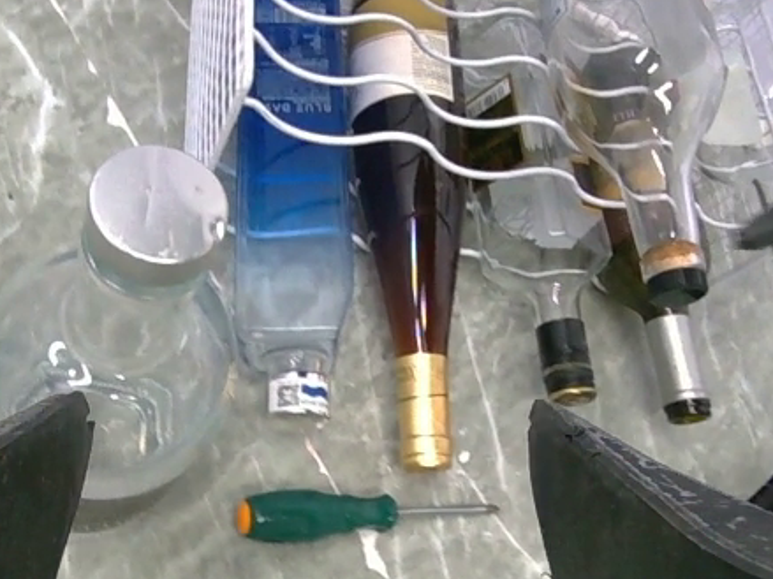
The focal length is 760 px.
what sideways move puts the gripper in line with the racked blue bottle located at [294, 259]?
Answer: left: 2.0 cm
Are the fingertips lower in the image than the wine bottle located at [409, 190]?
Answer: yes
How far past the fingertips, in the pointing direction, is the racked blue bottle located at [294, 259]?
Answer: roughly 21.2 cm
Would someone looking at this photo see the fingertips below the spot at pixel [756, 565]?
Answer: no
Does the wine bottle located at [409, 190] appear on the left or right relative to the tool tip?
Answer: right
